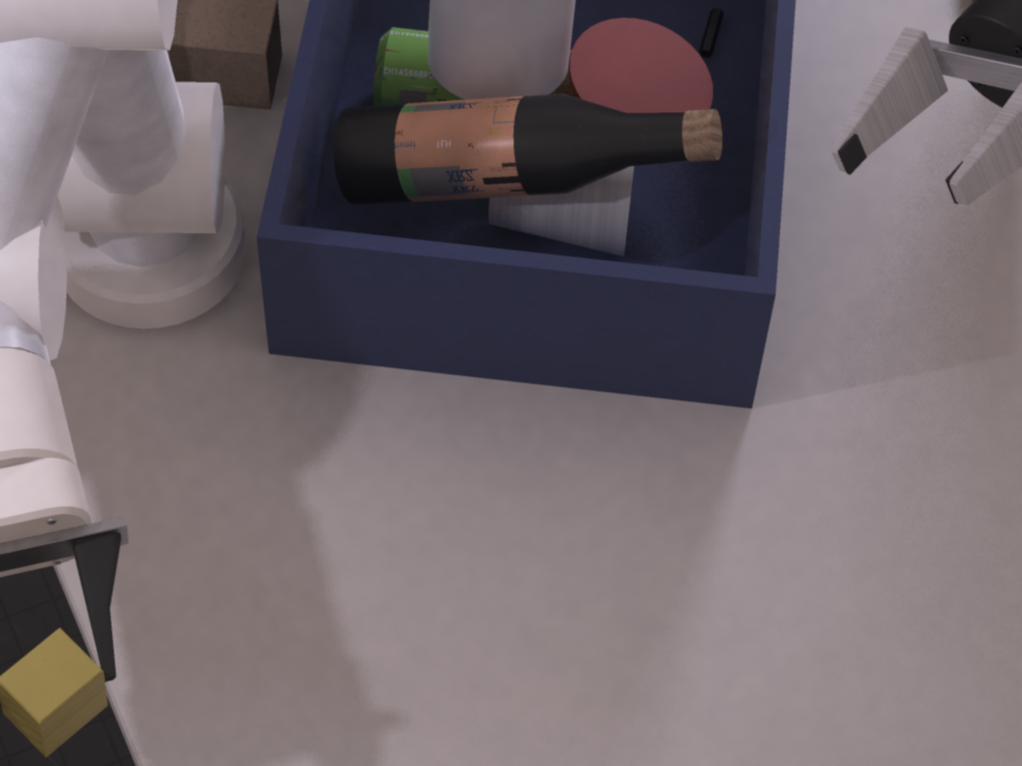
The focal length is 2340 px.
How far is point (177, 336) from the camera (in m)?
1.456
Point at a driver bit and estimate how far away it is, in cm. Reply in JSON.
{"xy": [711, 32], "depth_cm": 159.2}
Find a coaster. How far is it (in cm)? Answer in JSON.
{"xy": [639, 69], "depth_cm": 148.6}
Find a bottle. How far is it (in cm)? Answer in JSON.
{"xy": [506, 146], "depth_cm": 138.9}
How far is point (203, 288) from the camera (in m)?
1.441
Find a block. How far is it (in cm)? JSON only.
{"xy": [53, 692], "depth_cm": 110.3}
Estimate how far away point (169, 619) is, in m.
1.347
